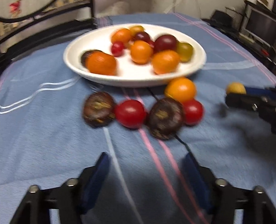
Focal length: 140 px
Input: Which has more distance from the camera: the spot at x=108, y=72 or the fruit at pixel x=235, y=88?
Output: spot at x=108, y=72
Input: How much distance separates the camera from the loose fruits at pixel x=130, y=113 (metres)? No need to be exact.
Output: 0.14
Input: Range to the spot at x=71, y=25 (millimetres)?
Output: 307
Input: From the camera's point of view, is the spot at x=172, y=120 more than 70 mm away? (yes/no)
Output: yes
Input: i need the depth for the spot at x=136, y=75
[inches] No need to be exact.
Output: 8
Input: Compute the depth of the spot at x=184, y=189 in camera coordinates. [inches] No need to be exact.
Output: 4
